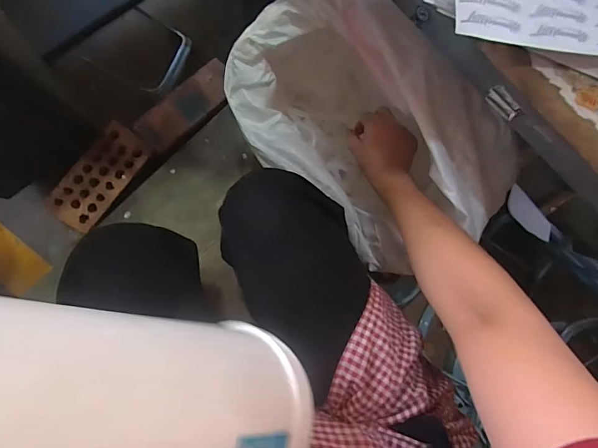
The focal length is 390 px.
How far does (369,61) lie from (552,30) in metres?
0.21

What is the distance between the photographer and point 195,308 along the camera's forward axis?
0.48 m

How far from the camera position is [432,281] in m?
0.41

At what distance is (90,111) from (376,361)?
34.89 inches

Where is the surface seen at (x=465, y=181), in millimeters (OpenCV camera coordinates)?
(199, -51, 464)

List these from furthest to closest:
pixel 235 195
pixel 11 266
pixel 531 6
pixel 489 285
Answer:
pixel 11 266 → pixel 235 195 → pixel 489 285 → pixel 531 6

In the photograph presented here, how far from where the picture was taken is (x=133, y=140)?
0.87 m

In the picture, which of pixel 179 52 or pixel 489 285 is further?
pixel 179 52

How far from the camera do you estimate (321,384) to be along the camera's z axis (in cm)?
38.5

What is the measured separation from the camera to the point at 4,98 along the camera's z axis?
0.75m

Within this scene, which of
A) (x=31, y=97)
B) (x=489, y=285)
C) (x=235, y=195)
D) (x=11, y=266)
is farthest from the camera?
(x=11, y=266)

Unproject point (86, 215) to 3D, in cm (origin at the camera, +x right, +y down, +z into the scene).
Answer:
(-44.2, -1.7, 84.0)

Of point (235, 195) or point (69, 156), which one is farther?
point (69, 156)

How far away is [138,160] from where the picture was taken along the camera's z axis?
872 millimetres

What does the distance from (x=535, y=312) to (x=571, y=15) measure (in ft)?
0.77

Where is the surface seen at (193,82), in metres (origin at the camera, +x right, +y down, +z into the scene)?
(-0.219, -0.294, 0.837)

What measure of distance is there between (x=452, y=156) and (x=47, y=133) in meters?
0.84

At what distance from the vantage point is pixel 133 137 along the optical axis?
34.45 inches

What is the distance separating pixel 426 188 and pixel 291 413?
1.152 feet

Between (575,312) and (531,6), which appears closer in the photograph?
(531,6)

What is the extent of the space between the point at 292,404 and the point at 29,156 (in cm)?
83.1

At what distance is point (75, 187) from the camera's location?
840mm

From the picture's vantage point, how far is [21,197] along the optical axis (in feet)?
2.99
